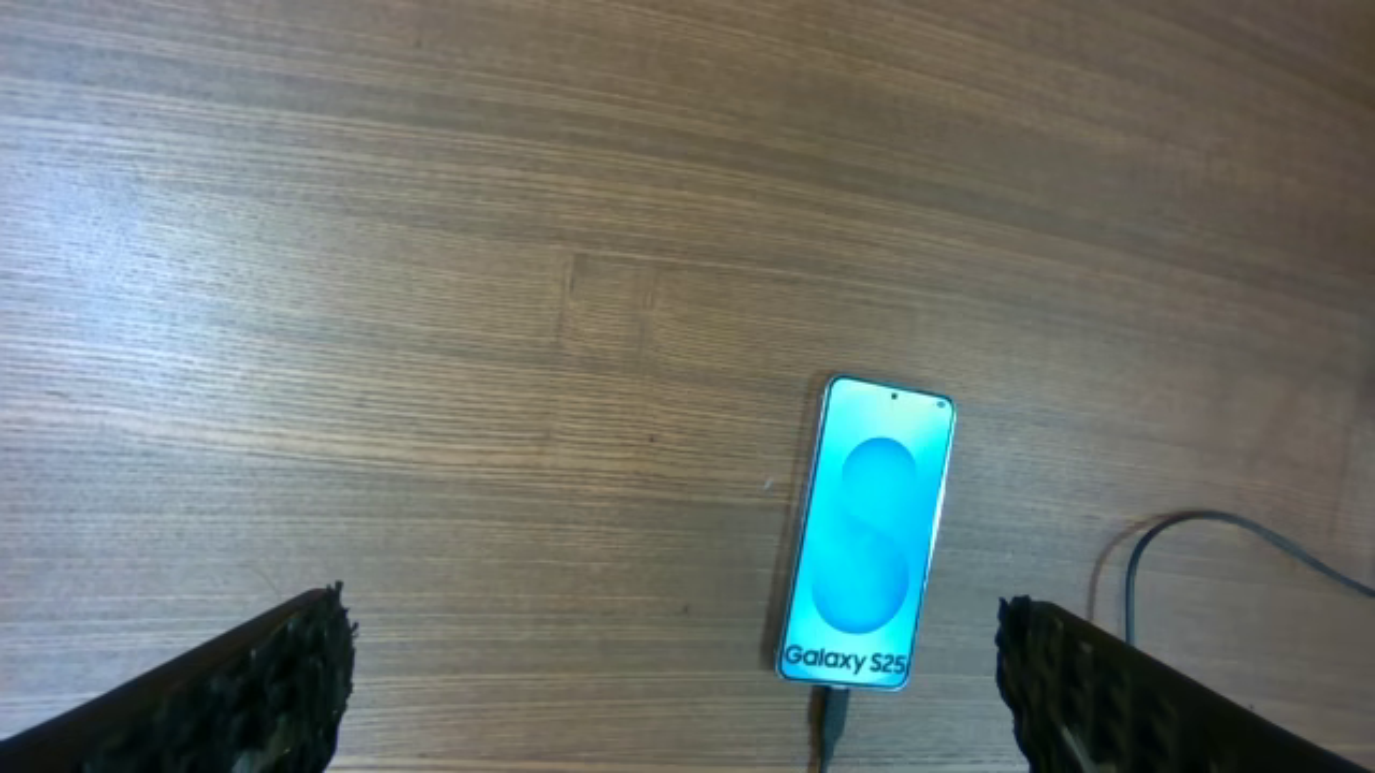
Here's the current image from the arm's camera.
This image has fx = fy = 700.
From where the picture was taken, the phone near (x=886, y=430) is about 13in away.
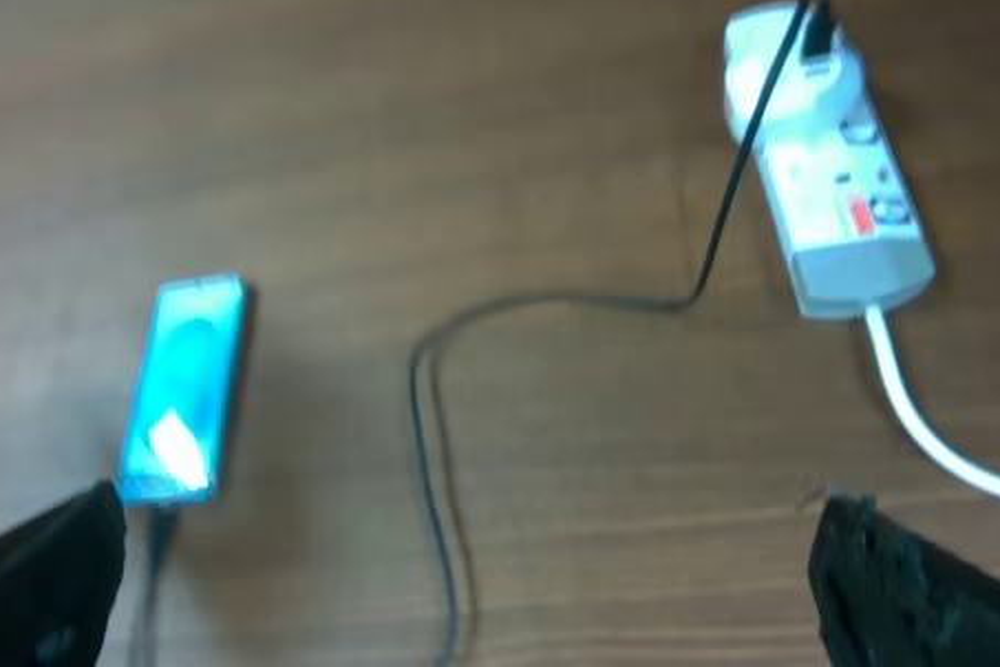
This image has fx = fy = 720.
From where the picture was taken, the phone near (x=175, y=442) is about 17in away.
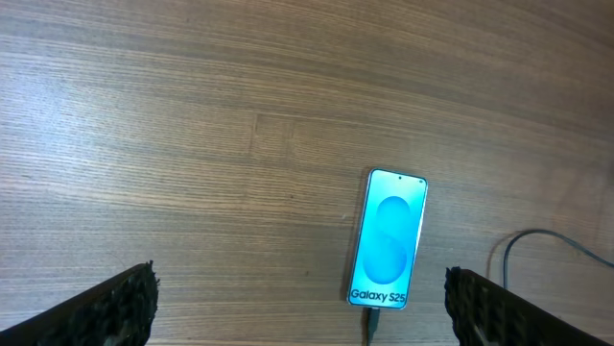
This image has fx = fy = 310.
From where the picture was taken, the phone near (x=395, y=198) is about 13in away.
